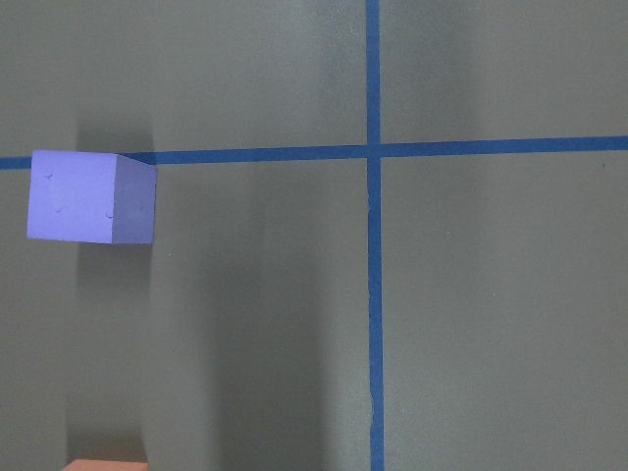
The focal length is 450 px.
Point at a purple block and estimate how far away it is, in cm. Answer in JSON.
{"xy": [90, 196], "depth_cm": 30.3}
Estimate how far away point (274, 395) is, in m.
0.349
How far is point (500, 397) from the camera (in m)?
0.333
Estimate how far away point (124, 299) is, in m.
0.362
